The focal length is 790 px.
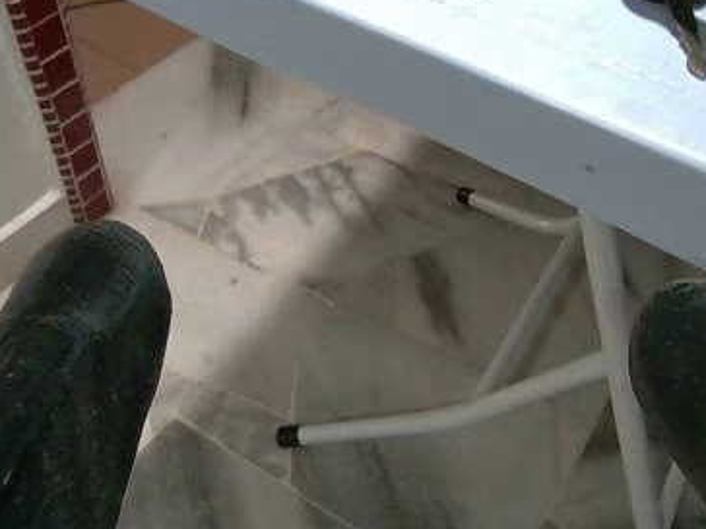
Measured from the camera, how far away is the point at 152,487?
918 mm

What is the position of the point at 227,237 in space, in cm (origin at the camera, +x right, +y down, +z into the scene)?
(-18.0, -4.0, 113.0)

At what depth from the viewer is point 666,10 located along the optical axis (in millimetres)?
305

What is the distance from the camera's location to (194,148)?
1242 mm

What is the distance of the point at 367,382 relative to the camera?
3.278 ft

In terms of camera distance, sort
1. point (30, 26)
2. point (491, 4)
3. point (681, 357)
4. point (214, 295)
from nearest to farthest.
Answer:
point (681, 357)
point (491, 4)
point (30, 26)
point (214, 295)

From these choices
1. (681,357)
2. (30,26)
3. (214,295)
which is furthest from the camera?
(214,295)

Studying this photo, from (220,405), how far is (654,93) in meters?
0.79

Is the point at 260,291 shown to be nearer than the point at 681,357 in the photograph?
No

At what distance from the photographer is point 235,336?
40.57 inches

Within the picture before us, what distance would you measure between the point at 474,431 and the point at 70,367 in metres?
0.94

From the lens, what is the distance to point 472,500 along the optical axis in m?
0.93

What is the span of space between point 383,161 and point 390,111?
0.94 m

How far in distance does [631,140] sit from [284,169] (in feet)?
3.24

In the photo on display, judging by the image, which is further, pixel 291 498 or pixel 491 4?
pixel 291 498

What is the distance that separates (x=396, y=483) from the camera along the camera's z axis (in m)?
0.93

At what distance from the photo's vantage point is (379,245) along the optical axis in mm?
1136

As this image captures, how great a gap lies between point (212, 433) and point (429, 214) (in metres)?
0.45

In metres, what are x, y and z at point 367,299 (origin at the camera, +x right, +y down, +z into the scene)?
(0.018, 0.047, 1.076)

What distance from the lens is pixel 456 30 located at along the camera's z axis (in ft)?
0.95

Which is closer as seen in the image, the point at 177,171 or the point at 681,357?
the point at 681,357

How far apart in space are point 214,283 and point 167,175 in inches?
8.82

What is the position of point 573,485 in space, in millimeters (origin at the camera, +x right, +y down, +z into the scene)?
(262, 263, 945)
